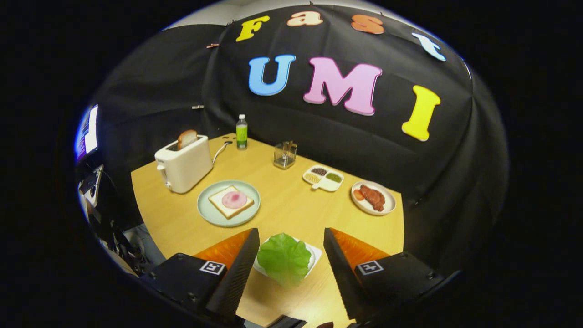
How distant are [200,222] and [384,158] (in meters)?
0.804

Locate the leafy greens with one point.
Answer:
(284, 258)

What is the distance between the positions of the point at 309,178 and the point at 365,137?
0.357 m

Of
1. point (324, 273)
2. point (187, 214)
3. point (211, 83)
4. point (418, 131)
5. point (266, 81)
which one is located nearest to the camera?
point (324, 273)

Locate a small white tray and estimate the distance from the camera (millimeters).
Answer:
(314,255), 291 millimeters

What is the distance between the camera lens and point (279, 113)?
78.1 cm

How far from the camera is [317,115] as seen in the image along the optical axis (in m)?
0.692

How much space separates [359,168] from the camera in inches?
28.71

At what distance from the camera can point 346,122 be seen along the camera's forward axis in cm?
64.6

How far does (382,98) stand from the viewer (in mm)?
506

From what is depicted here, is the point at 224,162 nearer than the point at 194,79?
Yes

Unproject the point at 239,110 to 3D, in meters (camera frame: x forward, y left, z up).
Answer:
(0.902, 0.386, 0.466)

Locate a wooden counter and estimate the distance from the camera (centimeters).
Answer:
[291, 205], 46.3 centimeters

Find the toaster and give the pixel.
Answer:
(183, 165)

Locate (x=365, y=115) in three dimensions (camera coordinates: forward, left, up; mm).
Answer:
(586, -317, 288)

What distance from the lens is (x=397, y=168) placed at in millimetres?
630

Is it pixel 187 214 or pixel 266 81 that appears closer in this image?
pixel 187 214

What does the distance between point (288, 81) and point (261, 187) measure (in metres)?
0.627

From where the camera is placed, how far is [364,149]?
670mm

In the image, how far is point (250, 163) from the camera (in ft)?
2.186

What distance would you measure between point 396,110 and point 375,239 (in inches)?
23.65
